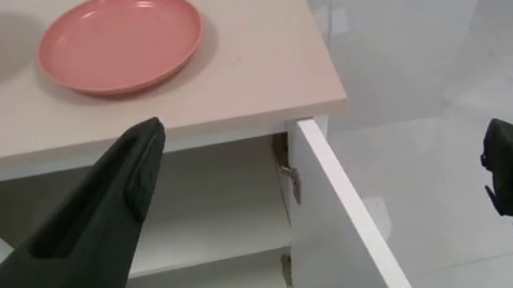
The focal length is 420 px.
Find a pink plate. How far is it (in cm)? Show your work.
Position in the image: (122, 40)
Edge pixels: (41, 42), (199, 42)
Size in pixels = 199 − 41 = 158 px
Actual size ≈ 16.7 cm
Distance from the camera = focal length × actual size / size in pixels = 420 × 16.7 / 158 = 44.4 cm
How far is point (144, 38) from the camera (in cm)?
46.0
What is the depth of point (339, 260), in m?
0.418
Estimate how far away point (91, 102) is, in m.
0.400
